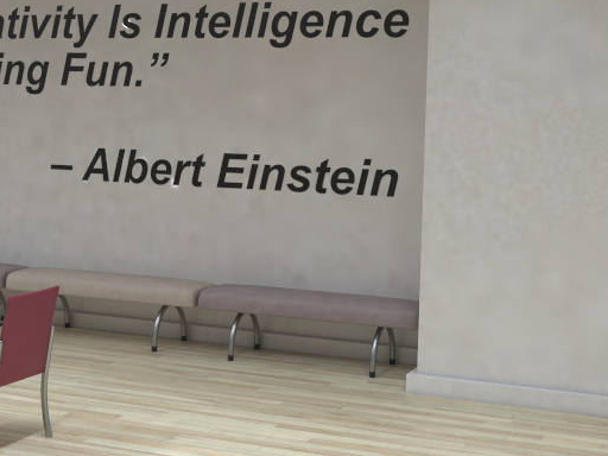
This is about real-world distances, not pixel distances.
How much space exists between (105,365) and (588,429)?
3584 millimetres

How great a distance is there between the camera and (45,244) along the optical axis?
9.63m

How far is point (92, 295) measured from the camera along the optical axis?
8.78m

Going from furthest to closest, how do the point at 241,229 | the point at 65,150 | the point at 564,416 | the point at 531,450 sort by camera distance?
the point at 65,150
the point at 241,229
the point at 564,416
the point at 531,450

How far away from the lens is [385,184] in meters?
8.34

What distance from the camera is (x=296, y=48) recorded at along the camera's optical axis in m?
8.55

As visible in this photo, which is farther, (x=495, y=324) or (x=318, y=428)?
(x=495, y=324)

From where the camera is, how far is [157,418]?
262 inches

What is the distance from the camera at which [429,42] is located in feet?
23.8

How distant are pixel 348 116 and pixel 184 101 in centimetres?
150

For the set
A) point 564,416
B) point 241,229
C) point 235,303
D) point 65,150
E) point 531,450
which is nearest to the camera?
point 531,450

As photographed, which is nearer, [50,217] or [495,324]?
[495,324]

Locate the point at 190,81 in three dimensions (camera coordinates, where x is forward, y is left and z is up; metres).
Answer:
(8.94, 0.97, 1.25)

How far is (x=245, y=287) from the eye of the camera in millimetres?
8443

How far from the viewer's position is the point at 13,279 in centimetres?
908

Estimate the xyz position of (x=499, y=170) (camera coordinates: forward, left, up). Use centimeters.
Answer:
(713, -133, 39)

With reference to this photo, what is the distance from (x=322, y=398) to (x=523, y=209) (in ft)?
6.13

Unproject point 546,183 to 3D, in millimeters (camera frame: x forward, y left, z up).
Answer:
(7018, -1629, 299)

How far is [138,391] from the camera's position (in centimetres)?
731

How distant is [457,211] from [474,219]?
5.0 inches

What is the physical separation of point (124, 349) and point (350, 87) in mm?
2799

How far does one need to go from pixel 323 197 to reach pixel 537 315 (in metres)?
2.19

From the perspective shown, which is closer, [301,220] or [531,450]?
[531,450]
